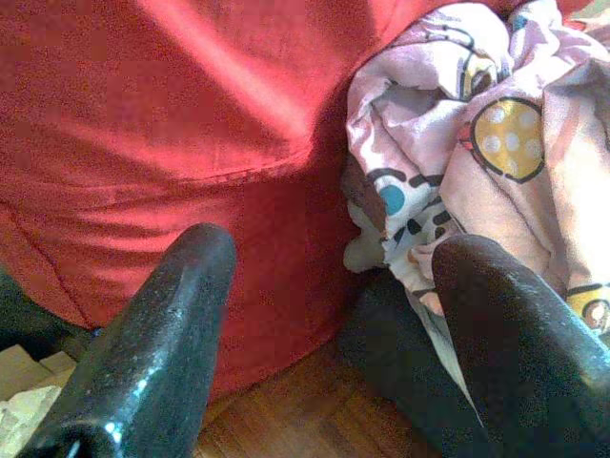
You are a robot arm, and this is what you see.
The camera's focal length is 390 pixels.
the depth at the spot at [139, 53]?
6.6 inches
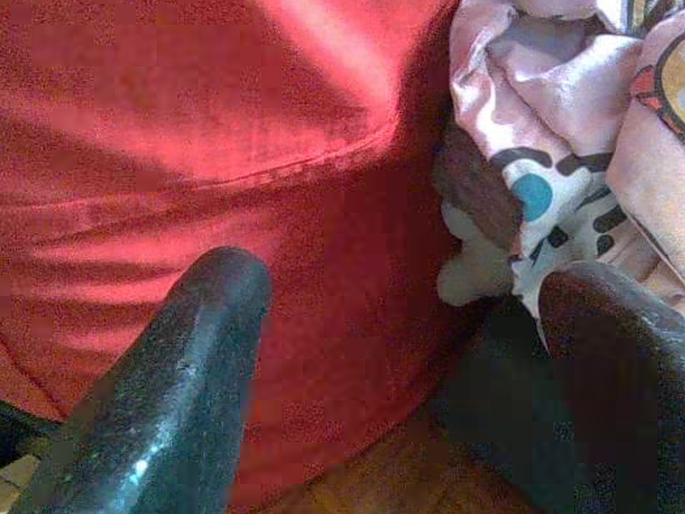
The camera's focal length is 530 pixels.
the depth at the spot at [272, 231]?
12.3 inches
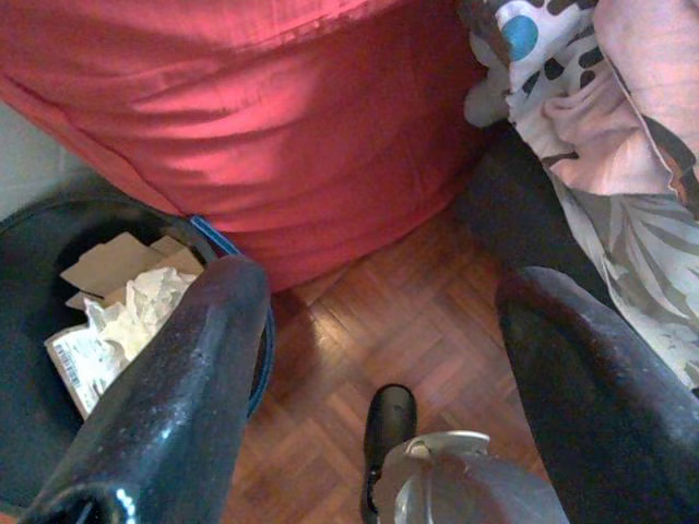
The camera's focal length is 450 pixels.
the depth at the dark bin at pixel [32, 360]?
19.9 inches
